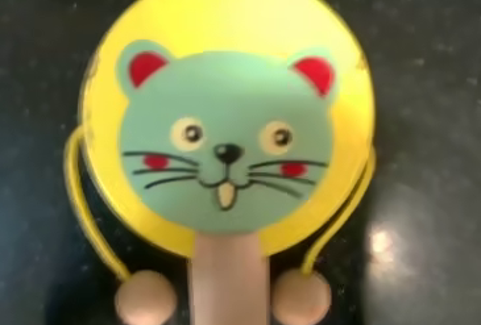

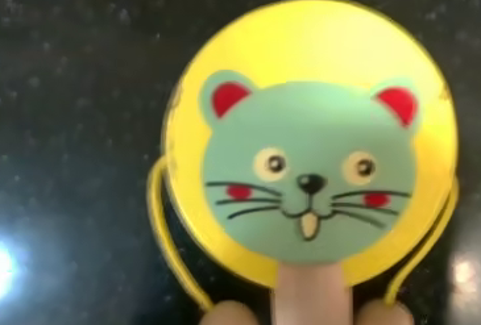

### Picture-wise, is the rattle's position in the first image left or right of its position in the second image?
left

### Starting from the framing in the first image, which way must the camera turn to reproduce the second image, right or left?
left

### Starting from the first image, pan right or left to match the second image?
left

